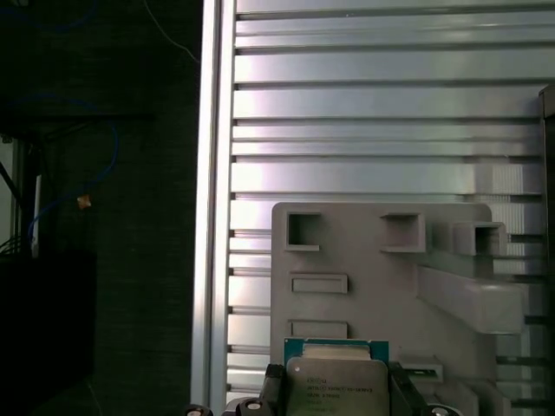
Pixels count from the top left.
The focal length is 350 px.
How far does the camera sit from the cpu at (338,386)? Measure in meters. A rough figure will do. 0.15
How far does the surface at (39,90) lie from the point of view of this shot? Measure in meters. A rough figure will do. 1.38
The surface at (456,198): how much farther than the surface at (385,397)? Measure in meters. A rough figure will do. 0.21
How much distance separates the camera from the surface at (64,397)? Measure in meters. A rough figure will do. 1.32
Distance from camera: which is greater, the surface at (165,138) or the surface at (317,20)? surface at (165,138)
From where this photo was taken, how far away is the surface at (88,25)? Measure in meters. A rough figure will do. 1.38
